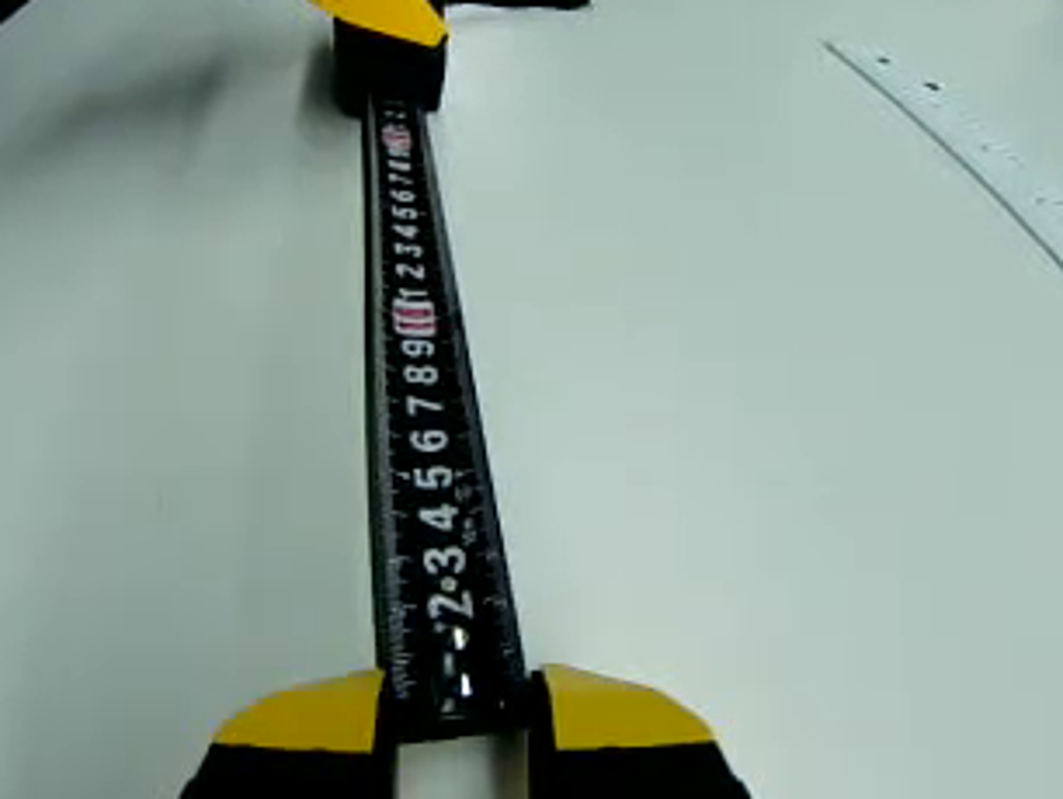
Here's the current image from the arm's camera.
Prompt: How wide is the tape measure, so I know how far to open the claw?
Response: about 0.024 meters

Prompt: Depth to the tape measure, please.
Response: about 0.119 meters

